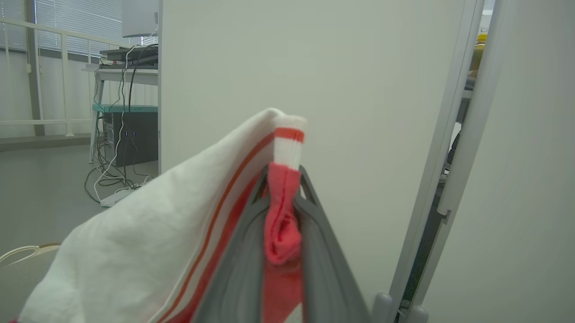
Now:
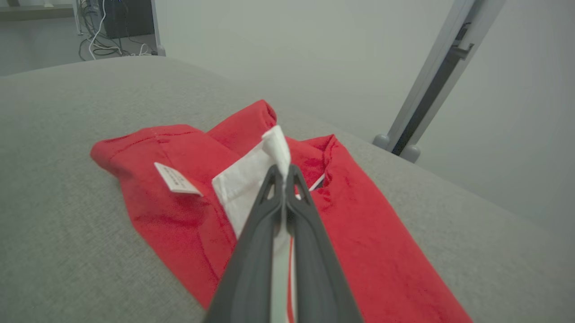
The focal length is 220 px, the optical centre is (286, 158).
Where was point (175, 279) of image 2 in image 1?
out of view
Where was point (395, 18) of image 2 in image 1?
[371, 186]
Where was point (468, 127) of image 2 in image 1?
[470, 288]
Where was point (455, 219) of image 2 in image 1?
out of view
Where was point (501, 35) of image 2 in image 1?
[473, 204]
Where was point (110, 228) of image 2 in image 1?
out of view
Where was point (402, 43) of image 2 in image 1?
[382, 207]
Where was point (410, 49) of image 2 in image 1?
[391, 212]
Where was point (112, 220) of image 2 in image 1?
out of view
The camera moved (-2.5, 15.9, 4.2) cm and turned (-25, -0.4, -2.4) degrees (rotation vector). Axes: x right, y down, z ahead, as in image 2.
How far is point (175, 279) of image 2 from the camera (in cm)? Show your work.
In image 1: out of view, so can't triangulate
Depth by eye ~ 13.7 cm
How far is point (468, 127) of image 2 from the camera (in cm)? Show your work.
In image 1: (470, 288)
Lens distortion: too large to triangulate
Depth by eye ~ 51.5 cm
